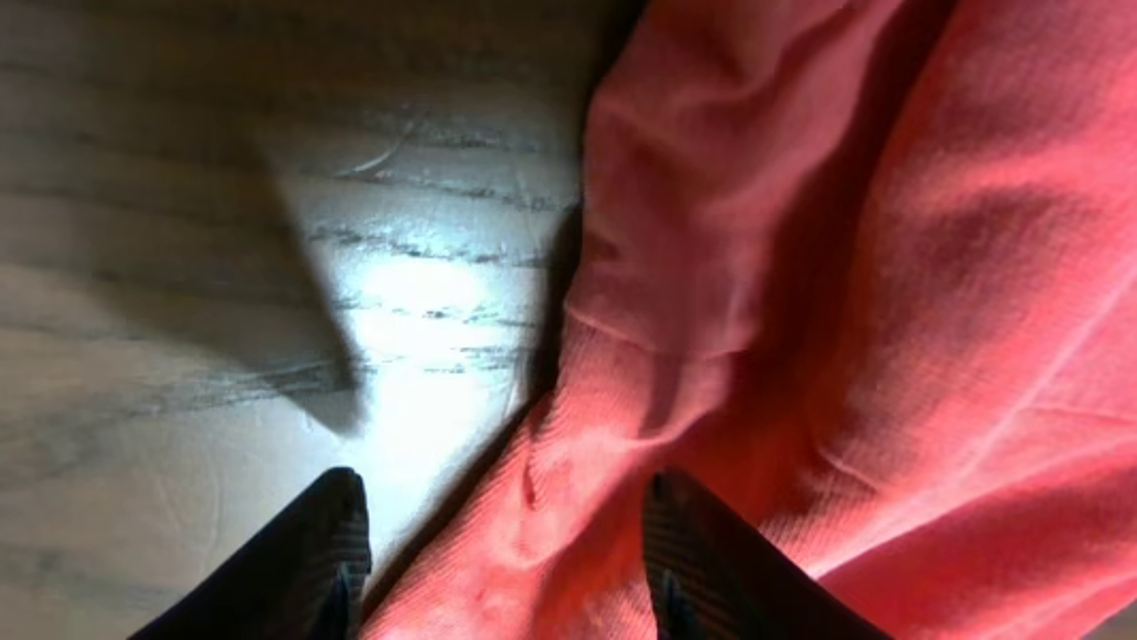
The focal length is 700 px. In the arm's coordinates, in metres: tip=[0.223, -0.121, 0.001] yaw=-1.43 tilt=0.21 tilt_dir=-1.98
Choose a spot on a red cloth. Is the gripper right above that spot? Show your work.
Red cloth: pixel (873, 338)
Spot straight below the gripper: (483, 427)
Gap right in the picture: about 0.051 m
Gap up in the picture: about 0.021 m
Picture right, in the arm's axes = (cos(yaw), sin(yaw)) = (cos(-1.43), sin(-1.43)) = (0.140, -0.990)
Picture up, in the arm's axes = (-sin(yaw), cos(yaw)) = (0.990, 0.140)
Move = gap right * picture right + gap up * picture up = 0.051 * (0.140, -0.990) + 0.021 * (0.990, 0.140) = (0.028, -0.048) m
Target = tip + move = (0.223, -0.121) + (0.028, -0.048) = (0.251, -0.169) m
Distance to move = sqrt(0.028^2 + (-0.048)^2) = 0.056 m
Lined up (within 0.02 m)? 0.056 >= 0.02, so no
